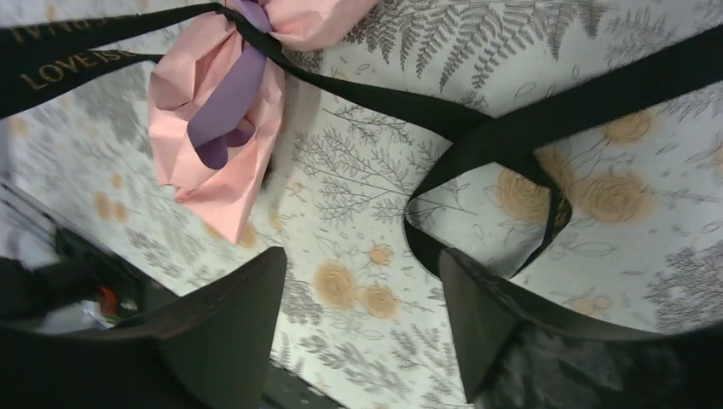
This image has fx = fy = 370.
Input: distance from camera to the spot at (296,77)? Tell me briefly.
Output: Looks like 0.290 metres.
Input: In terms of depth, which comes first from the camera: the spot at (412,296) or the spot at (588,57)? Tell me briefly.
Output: That's the spot at (588,57).
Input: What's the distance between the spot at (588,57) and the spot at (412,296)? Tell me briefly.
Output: About 0.187 metres apart.
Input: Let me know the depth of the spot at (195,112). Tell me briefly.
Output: The depth is 0.219 metres.
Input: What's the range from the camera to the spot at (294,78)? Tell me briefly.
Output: 0.291 metres or so.
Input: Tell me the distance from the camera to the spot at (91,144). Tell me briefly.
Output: The camera is 0.457 metres from the spot at (91,144).
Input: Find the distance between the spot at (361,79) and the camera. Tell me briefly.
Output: Estimated at 0.263 metres.
